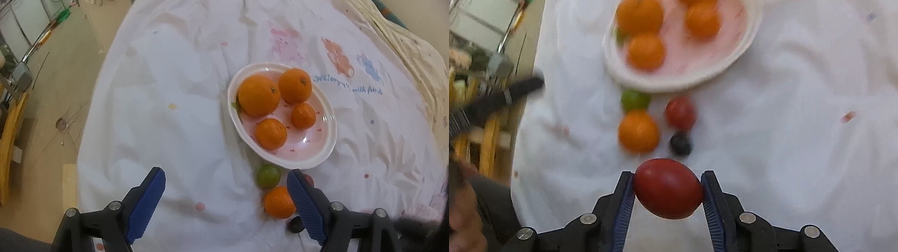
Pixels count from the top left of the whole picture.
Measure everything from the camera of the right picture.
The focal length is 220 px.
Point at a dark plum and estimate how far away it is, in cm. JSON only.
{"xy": [681, 144], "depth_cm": 20.6}
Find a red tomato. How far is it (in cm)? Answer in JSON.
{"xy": [668, 188], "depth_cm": 10.3}
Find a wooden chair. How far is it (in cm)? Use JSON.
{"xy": [481, 130], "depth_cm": 115.3}
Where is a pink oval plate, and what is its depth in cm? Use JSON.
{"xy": [733, 56], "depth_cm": 19.6}
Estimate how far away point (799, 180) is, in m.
0.147
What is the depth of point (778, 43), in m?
0.194
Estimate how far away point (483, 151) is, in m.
1.081
